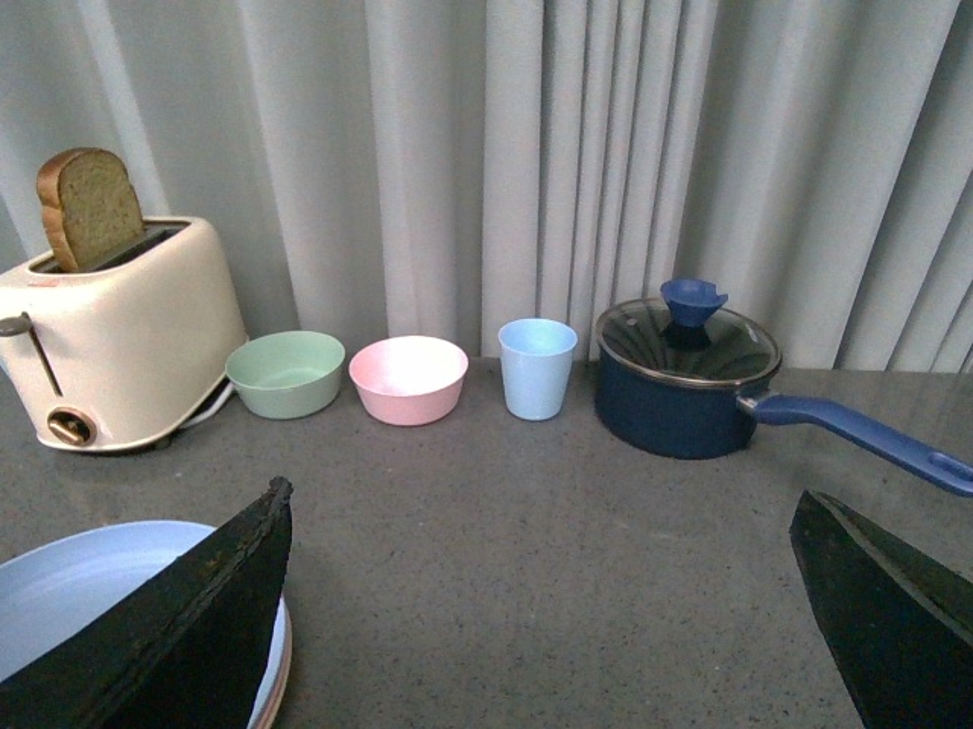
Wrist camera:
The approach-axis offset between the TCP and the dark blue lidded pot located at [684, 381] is 13.9 in.
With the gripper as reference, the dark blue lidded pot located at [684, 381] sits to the right.
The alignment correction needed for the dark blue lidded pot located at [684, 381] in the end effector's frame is 6.1 in right and 7.4 in down.
